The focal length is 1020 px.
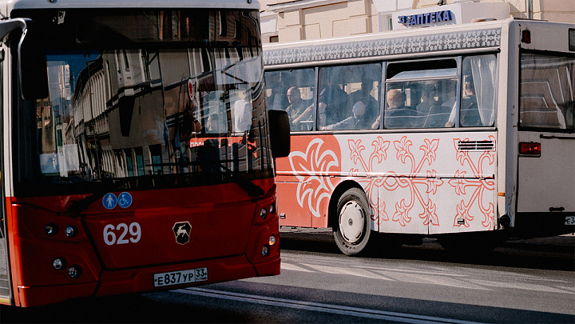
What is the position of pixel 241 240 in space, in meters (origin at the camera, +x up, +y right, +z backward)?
(-0.65, -0.38, -8.48)

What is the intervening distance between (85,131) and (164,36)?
3.30 feet

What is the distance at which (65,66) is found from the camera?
7758 mm

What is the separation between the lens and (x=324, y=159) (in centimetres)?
1378

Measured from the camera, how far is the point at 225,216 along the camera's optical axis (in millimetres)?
8336

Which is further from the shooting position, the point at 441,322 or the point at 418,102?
the point at 418,102

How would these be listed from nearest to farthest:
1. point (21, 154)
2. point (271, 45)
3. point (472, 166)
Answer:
point (21, 154) → point (472, 166) → point (271, 45)

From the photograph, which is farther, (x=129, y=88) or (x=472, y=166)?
(x=472, y=166)

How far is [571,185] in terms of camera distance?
39.9ft

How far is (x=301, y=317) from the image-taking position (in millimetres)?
8523

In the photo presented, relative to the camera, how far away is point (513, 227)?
11.8m

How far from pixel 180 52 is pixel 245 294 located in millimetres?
2816

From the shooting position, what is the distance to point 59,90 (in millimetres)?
7715

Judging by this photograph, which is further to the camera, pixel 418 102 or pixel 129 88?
pixel 418 102

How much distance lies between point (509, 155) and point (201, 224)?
15.8ft

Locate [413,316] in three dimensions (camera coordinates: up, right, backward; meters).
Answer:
(-1.28, 1.04, -8.48)

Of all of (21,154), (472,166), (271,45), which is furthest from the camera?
(271,45)

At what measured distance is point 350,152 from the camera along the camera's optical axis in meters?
13.5

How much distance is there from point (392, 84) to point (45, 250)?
6.52m

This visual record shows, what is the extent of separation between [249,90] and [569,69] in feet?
17.0

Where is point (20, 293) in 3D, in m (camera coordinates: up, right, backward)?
(-0.98, -2.00, -7.66)

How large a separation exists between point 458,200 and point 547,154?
3.84ft

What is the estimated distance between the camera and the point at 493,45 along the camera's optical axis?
39.1ft
